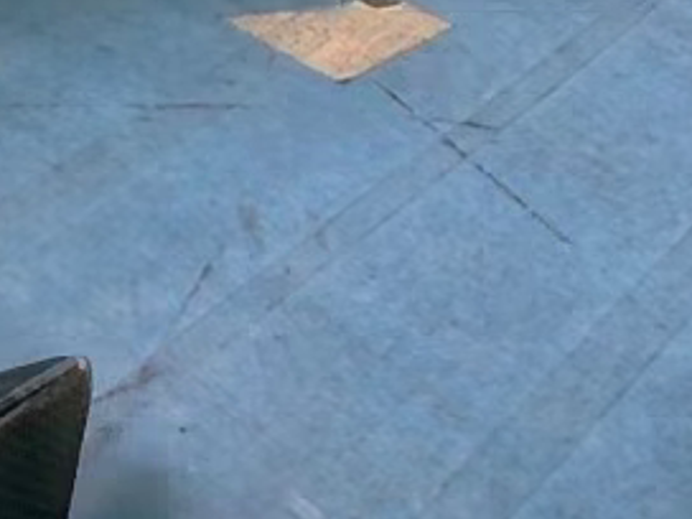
### Compute the depth of the spot at pixel column 1, row 230 in camera coordinates. Give it in inches.
5.5

### Please tell me the depth of the spot at pixel column 230, row 418 as seen from the camera. Give it in inches.
4.7

### Work out how far the spot at pixel column 566, row 1 is from the camera's viewpoint. Give it in inches.
6.9

